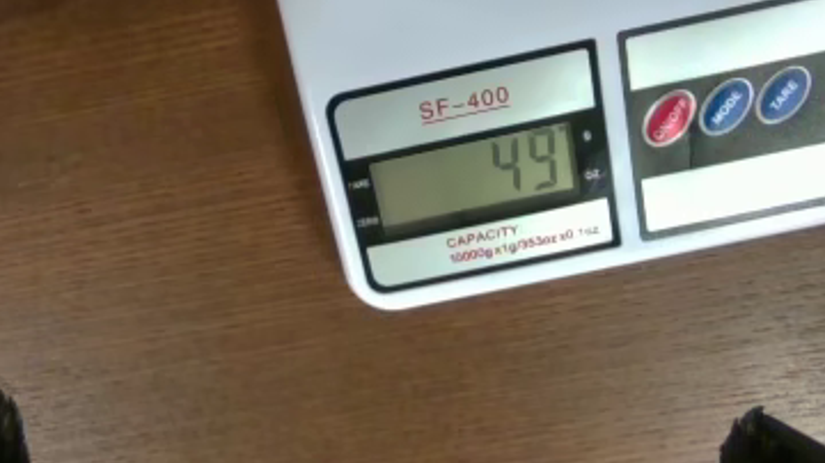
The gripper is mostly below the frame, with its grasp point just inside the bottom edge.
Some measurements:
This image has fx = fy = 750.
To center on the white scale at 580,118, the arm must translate right.
